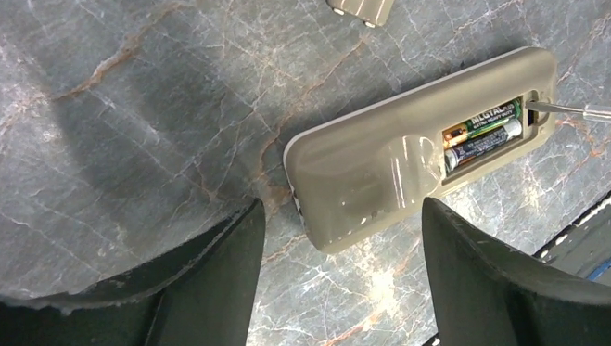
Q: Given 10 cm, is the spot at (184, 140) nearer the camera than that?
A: No
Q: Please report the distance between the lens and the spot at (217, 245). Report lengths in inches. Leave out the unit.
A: 4.0
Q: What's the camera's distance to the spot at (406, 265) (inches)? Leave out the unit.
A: 7.8
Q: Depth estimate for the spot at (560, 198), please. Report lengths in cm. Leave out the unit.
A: 23.3
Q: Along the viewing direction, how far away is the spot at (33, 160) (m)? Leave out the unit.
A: 0.123
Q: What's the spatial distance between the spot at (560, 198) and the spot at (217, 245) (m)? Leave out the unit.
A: 0.222
